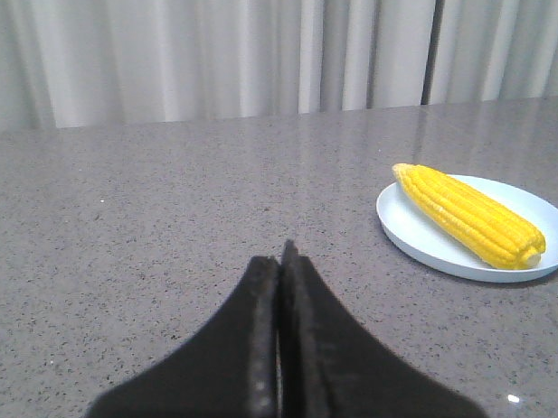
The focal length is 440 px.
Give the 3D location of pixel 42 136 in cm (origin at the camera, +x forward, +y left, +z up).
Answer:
(70.2, 37.2, 11.4)

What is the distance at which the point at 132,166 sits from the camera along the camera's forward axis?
0.60 m

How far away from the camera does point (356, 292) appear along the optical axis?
372 millimetres

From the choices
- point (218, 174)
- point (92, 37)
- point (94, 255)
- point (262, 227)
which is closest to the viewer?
point (94, 255)

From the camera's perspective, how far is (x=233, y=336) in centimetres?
7.9

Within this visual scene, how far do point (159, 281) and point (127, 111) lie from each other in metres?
0.48

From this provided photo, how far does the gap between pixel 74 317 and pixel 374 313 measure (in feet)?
0.76

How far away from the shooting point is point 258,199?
0.51 meters

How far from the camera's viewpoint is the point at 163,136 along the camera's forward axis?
0.70 metres

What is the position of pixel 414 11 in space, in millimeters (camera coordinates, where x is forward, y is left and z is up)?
(771, -240, 350)

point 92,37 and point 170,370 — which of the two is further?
point 92,37

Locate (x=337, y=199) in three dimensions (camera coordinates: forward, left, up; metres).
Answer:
(0.511, -0.068, 0.012)

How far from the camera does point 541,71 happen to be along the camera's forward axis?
87.9cm

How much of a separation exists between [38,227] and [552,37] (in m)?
0.93

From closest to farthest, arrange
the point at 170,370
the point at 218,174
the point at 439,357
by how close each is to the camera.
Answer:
the point at 170,370, the point at 439,357, the point at 218,174

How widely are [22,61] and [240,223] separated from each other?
508 mm

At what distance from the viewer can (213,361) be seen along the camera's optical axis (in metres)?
0.07

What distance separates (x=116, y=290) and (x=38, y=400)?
0.346 ft

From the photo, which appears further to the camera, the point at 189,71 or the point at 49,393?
the point at 189,71

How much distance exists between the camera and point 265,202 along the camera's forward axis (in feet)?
1.66

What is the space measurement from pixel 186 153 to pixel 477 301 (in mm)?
431

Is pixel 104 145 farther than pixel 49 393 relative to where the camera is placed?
Yes

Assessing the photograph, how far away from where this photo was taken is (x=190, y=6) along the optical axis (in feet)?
2.31
